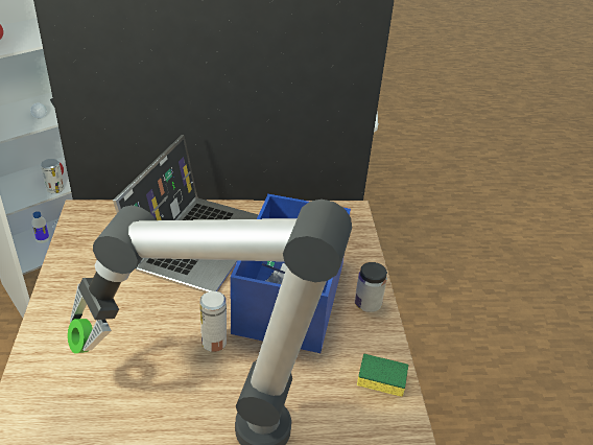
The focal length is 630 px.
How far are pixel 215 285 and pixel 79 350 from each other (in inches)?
15.72

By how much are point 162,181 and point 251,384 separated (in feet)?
2.158

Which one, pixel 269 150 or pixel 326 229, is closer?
pixel 326 229

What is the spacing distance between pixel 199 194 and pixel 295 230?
1.044 meters

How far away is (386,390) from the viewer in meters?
1.261

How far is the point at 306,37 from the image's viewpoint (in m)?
1.572

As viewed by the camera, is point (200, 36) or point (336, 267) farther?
point (200, 36)

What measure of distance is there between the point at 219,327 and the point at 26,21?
153.0cm

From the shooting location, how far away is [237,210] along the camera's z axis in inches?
66.75

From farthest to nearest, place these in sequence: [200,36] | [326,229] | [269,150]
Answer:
[269,150] → [200,36] → [326,229]

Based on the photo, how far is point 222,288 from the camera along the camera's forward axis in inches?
58.01

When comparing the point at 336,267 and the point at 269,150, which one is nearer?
the point at 336,267

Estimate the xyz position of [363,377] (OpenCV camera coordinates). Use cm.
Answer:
(13.4, 31.0, 125.6)

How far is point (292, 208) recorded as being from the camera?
1.494m

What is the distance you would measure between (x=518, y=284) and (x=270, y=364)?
1836 mm

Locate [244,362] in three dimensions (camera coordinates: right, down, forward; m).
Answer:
(-0.108, 0.292, 1.306)

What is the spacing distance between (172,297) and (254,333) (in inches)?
8.90

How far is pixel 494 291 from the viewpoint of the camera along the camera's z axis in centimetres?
254.0

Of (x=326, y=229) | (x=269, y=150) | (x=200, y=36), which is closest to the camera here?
(x=326, y=229)

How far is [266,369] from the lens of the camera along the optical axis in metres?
1.024

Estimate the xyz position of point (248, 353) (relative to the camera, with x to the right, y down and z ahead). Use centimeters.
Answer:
(-10.1, 27.7, 132.6)

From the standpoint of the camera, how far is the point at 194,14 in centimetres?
151.5

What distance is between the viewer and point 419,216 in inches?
114.51
